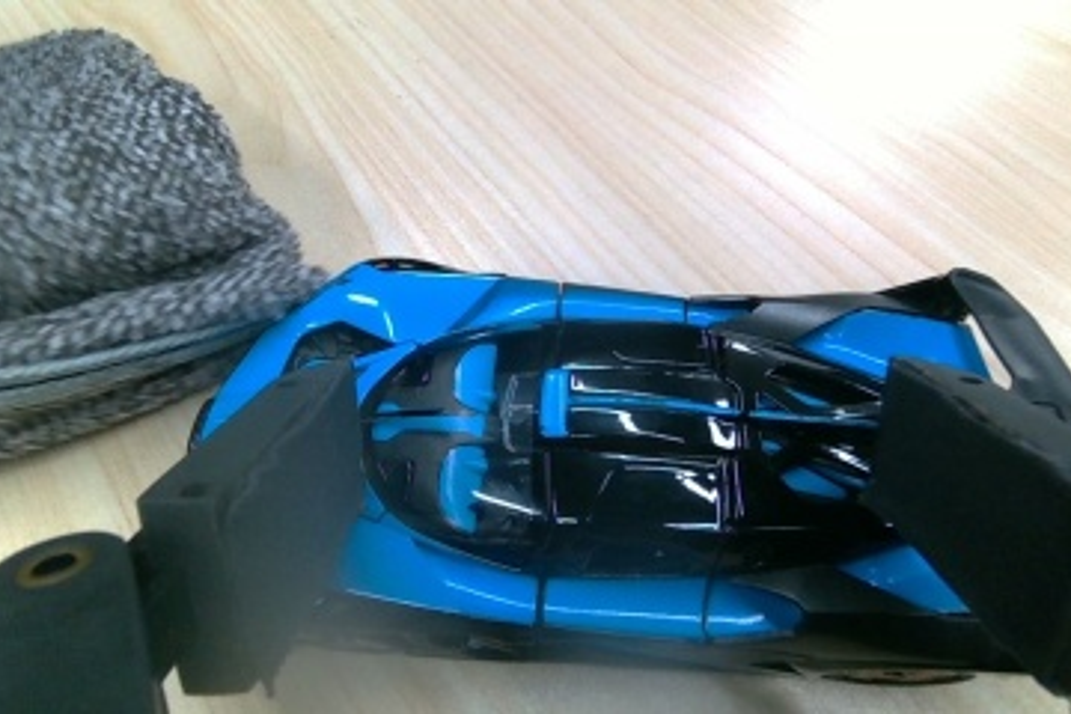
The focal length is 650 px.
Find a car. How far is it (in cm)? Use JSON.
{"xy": [608, 468], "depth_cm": 8.6}
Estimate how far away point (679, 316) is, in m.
0.107
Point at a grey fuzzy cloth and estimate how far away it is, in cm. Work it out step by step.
Position in the image: (114, 260)
Edge pixels: (12, 45), (138, 410)
Size in pixels = √((138 - 12)² + (410 - 45)²) = 386 px
Actual size ≈ 7.2 cm
Depth = focal length × actual size / size in pixels = 650 × 7.2 / 386 = 12.1 cm
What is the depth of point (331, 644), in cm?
9.2
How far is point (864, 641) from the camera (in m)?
0.081
